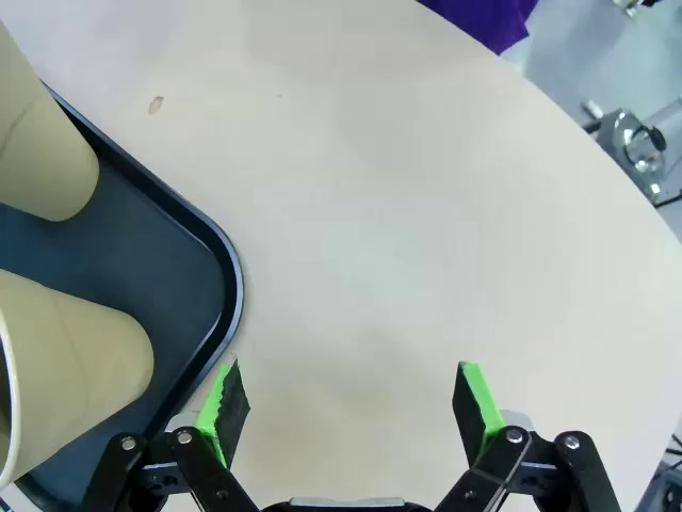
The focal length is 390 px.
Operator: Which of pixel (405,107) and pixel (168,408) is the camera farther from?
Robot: pixel (405,107)
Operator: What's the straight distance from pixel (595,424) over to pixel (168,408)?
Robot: approximately 33.4 cm
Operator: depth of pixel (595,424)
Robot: approximately 26.5 cm
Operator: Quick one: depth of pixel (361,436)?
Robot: approximately 24.0 cm
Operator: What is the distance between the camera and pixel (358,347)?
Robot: approximately 24.9 cm
